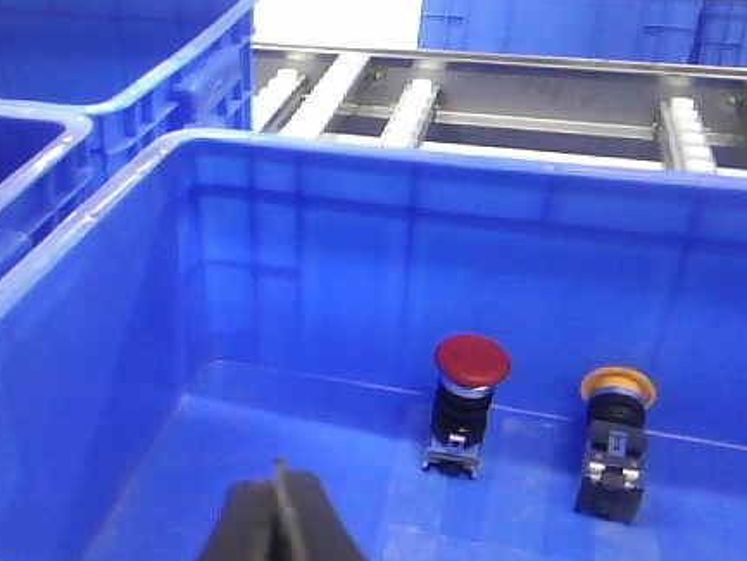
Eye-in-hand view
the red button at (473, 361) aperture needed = 3.7 centimetres
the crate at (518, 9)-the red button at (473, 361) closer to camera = the red button
